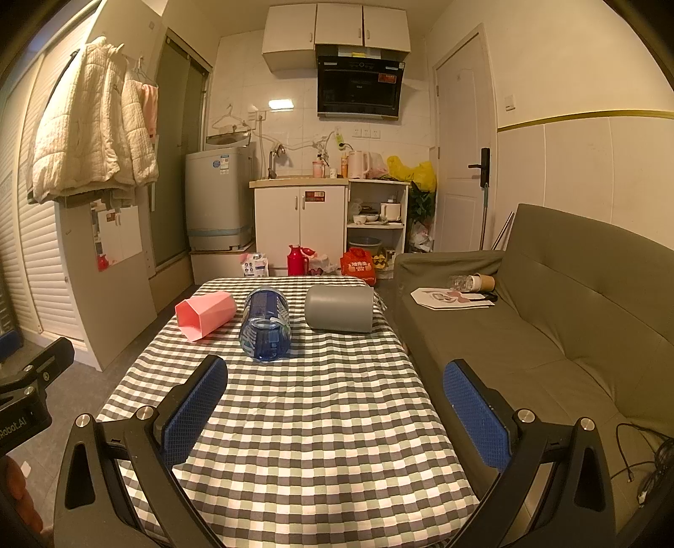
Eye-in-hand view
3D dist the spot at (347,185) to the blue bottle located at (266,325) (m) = 1.73
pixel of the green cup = not in frame
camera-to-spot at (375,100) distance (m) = 1.83
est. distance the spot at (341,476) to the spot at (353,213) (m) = 2.06
